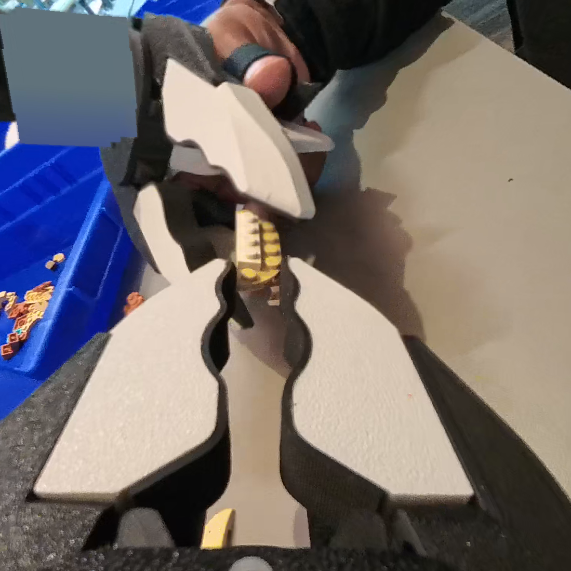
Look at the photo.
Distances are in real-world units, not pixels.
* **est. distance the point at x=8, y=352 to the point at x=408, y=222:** 13.6 in.
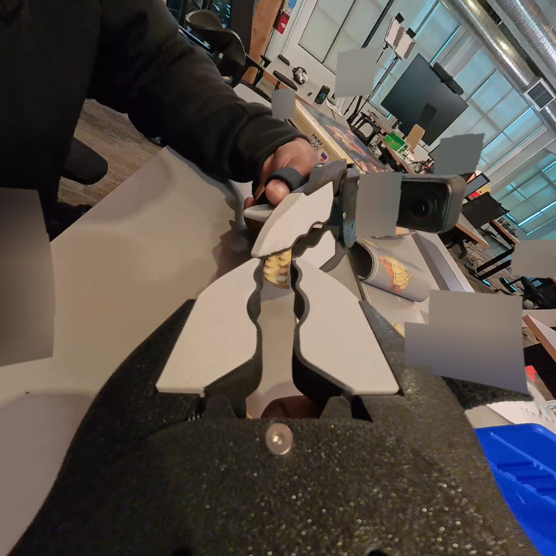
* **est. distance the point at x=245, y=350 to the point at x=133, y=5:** 13.3 in.
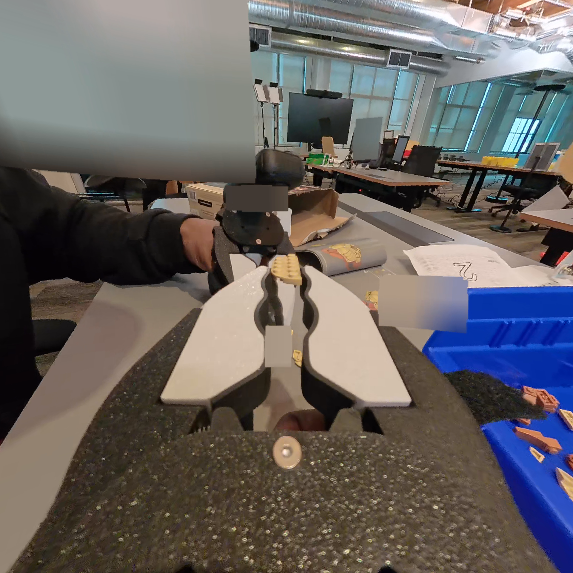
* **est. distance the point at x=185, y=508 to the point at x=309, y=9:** 235.7 in.
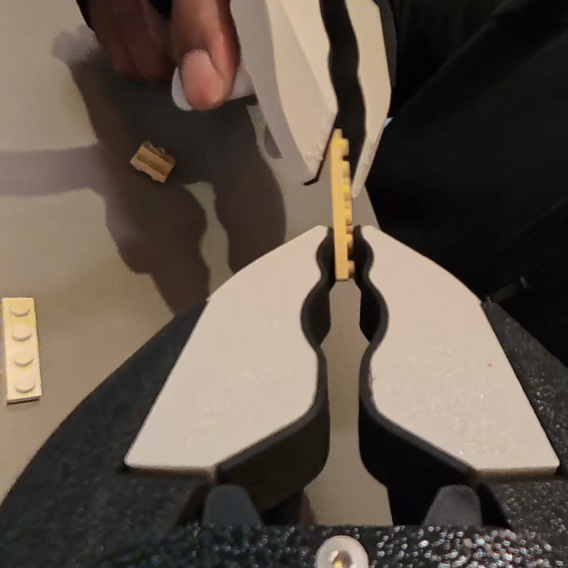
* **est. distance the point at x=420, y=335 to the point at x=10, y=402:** 4.7 in.
